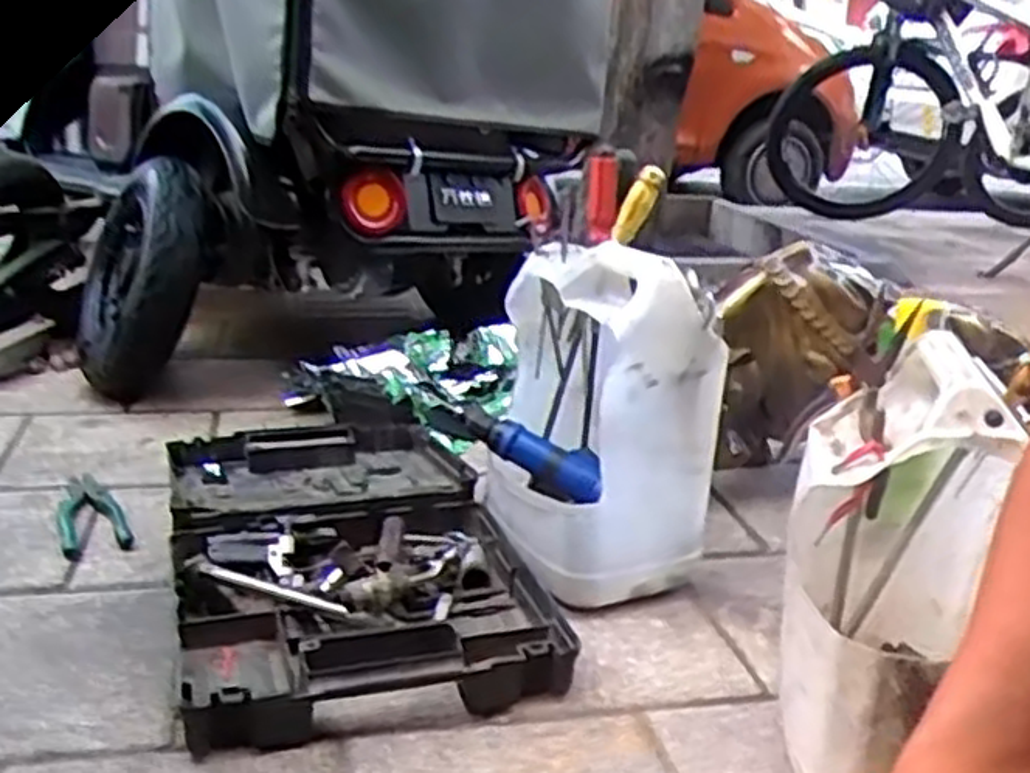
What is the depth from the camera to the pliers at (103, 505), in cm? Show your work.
Edges: (67, 482), (81, 553)
Actual span parallel to the image plane ~ 7.8 cm
Span in the image = sqrt((81 - 67)**2 + (553 - 482)**2) = 72 px
Focal length ~ 1000 px
Depth = focal length * actual span / span in the image = 1000 * 7.8 / 72 = 108.3 cm
